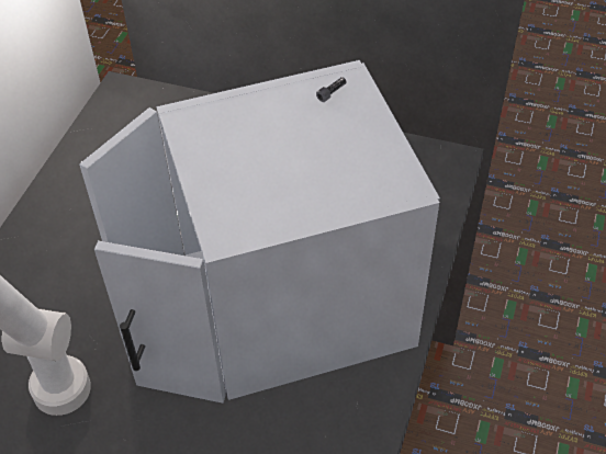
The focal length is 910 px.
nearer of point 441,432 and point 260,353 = Point 260,353
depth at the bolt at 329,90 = 1.24 metres
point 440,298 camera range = 1.43 metres
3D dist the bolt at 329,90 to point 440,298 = 0.40 metres
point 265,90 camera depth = 1.26 metres
